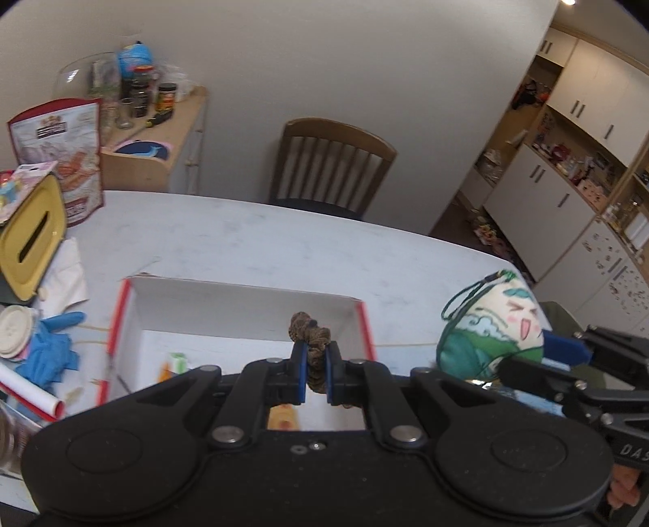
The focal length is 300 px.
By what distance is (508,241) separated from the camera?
2.313 m

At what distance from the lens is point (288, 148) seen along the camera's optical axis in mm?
1016

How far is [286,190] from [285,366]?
1.143m

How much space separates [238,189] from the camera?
49.30 inches

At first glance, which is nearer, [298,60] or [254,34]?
[254,34]

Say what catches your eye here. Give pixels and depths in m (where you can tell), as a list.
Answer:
- red box (363, 325): 0.347 m
- braided cord (310, 337)

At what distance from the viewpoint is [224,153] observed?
3.643 feet

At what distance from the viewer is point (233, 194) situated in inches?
50.03

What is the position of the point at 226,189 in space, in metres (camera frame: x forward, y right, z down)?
(1.243, -0.401, -0.383)

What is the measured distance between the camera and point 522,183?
2111 millimetres

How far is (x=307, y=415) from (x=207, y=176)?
1113 mm

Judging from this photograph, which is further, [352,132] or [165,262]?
[352,132]

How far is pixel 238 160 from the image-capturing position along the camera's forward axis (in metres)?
1.149

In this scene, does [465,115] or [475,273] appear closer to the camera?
[475,273]

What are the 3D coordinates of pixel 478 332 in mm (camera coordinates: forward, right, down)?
(139, 83, 29)

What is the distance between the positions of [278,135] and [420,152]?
25.31 inches

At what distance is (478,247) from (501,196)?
0.579m

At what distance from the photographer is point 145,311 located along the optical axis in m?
0.326
